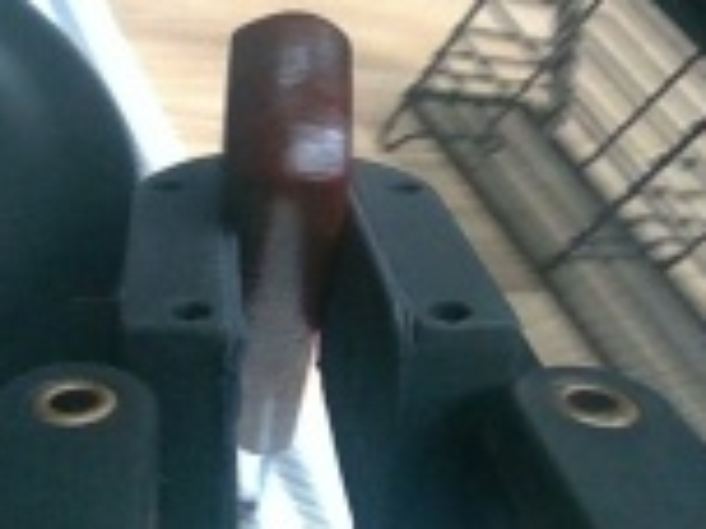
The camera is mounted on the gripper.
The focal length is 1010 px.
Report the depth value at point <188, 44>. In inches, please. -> It's about 16.0in away.
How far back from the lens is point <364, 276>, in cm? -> Its depth is about 8.9cm.
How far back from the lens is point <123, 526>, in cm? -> 5.8cm, roughly.
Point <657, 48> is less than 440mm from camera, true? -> No.
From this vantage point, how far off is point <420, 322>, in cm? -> It's about 7.7cm away.
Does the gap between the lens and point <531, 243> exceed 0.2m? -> Yes.
